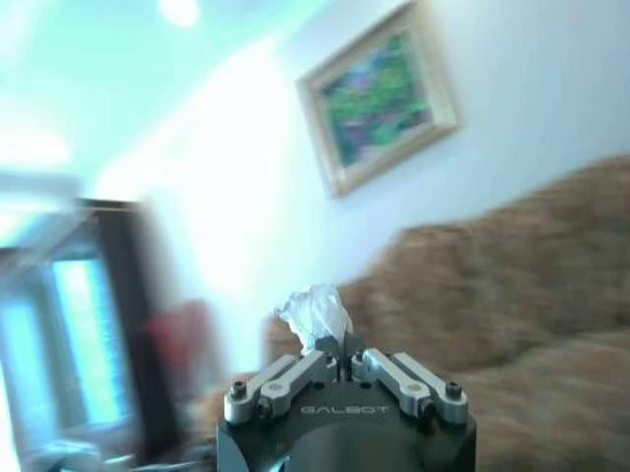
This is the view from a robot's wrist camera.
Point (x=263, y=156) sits 237 centimeters from the camera.
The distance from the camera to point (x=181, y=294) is 270 centimeters.
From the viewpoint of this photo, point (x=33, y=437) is 282 centimeters away.
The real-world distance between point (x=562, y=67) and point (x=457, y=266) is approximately 97 centimeters.
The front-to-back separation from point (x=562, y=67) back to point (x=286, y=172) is 64 centimeters.
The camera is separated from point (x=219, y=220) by 254 centimeters.
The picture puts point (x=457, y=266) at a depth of 162 centimeters.
